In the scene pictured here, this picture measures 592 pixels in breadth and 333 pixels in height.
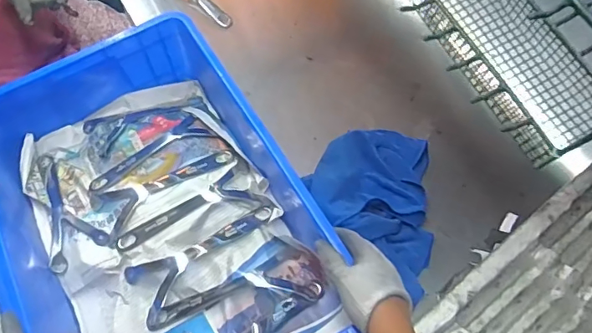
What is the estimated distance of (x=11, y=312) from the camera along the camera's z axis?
517 mm

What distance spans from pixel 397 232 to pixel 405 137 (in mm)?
173

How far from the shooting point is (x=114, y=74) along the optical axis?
75.6 centimetres

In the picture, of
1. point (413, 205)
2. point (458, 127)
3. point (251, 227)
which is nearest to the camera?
point (251, 227)

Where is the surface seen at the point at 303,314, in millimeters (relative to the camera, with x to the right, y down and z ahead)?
(9, 188, 644)

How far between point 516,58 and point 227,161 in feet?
1.368

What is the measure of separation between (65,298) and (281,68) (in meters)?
0.537

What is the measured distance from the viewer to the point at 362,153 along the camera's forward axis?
2.664ft

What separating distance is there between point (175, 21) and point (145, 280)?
0.376 meters

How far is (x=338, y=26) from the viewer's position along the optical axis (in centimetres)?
97.8

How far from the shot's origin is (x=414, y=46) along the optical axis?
963 millimetres

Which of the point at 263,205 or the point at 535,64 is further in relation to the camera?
the point at 263,205

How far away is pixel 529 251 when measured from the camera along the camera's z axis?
687mm

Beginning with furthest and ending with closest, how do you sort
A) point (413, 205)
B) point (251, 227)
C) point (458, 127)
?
point (458, 127) → point (413, 205) → point (251, 227)

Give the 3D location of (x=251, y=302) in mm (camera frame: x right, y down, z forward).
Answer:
(-60, 177, 653)

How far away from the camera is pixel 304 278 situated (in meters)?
0.678

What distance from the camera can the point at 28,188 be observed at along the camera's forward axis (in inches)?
28.23

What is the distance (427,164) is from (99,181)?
0.526 m

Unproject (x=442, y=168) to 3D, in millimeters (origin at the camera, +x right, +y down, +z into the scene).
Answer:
(246, 2, 852)

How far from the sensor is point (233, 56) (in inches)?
37.28

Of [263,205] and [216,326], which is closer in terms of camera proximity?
[216,326]

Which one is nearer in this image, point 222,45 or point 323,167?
point 323,167

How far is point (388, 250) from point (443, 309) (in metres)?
0.137
